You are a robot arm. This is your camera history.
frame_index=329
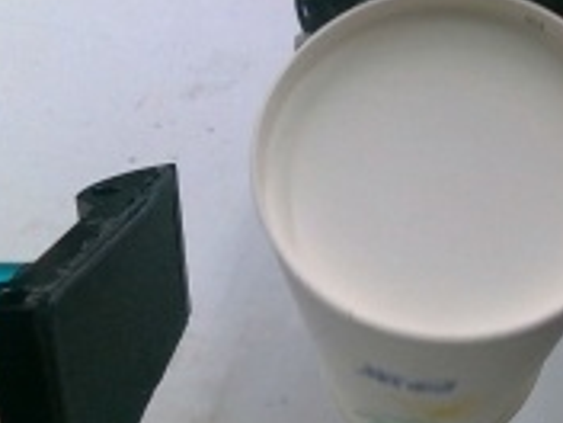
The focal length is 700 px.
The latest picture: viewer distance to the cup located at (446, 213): 4 inches
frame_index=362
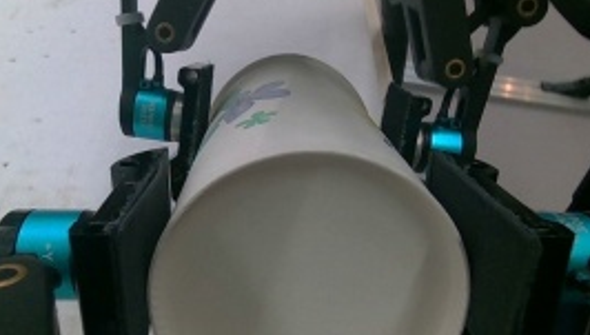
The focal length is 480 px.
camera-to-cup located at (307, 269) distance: 3 inches
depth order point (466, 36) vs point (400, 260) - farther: Point (466, 36)
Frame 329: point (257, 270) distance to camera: 11 inches
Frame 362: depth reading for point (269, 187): 3 inches
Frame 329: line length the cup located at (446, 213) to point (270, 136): 1 inch
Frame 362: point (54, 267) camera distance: 3 inches
